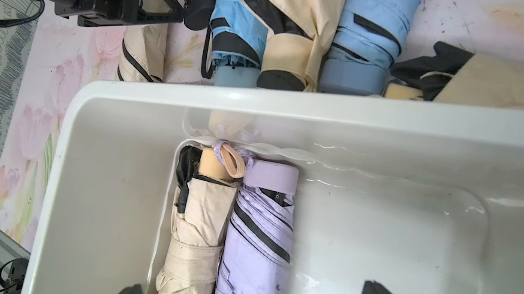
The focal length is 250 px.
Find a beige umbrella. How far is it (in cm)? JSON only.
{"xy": [206, 192], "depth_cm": 22.5}
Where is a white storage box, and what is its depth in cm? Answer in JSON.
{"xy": [453, 203], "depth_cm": 19.7}
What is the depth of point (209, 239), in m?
0.229
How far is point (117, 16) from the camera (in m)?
0.246
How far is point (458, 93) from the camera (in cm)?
15.6
